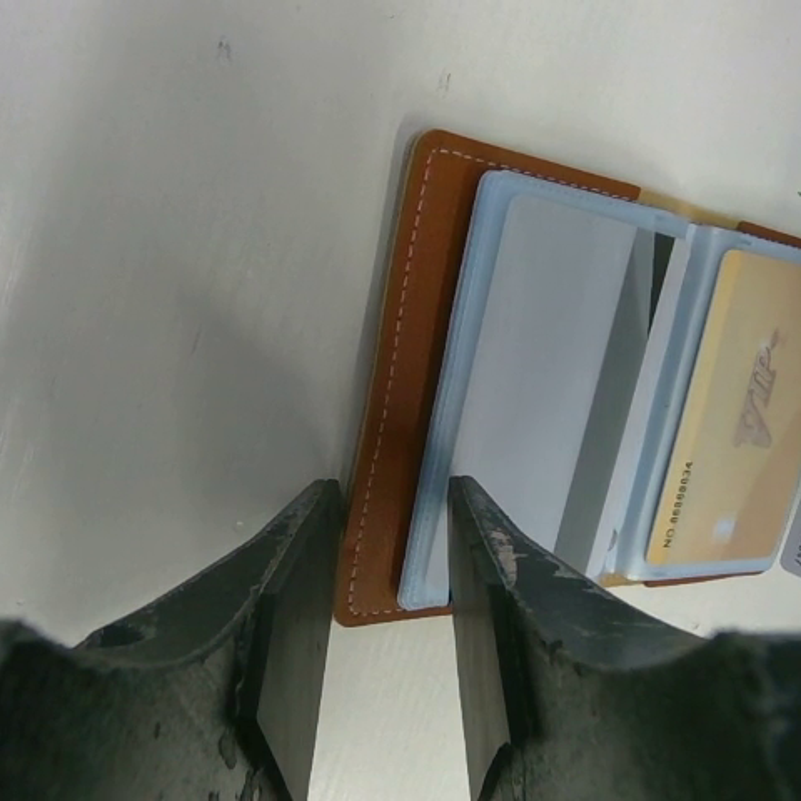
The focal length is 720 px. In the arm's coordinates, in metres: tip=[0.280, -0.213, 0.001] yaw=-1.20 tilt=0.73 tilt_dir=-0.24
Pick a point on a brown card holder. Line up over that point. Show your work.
Brown card holder: pixel (449, 159)
Spot straight below the gripper: (385, 492)
Gap right in the image ≈ 0.014 m
Gap up in the image ≈ 0.066 m
Image right, in the arm's axes = (cos(yaw), sin(yaw)) = (cos(-1.20), sin(-1.20)) = (0.362, -0.932)
Image up, in the arm's axes = (-sin(yaw), cos(yaw)) = (0.932, 0.362)
Move = gap right · image right + gap up · image up = 0.014 · (0.362, -0.932) + 0.066 · (0.932, 0.362) = (0.067, 0.011) m
Goal = tip + move = (0.280, -0.213) + (0.067, 0.011) = (0.347, -0.202) m
Length of the move = √(0.067² + 0.011²) = 0.068 m
Lined up before moving (within 0.02 m)? 0.068 ≥ 0.02, so no
